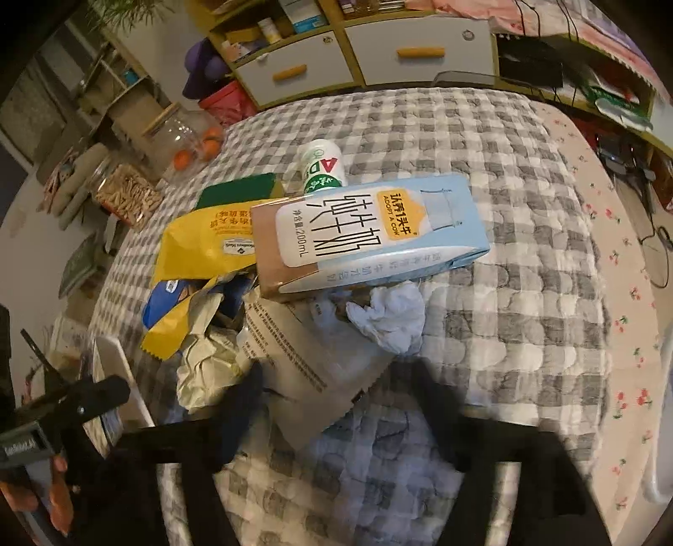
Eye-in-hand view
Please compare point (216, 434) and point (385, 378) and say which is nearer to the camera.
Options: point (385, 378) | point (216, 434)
point (216, 434)
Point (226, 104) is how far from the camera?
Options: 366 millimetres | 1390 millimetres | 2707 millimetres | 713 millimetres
713 millimetres
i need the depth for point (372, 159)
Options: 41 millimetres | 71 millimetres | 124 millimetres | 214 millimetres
214 millimetres
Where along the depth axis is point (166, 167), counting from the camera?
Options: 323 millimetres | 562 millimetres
323 millimetres
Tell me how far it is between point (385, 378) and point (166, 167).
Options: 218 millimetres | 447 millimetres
447 millimetres
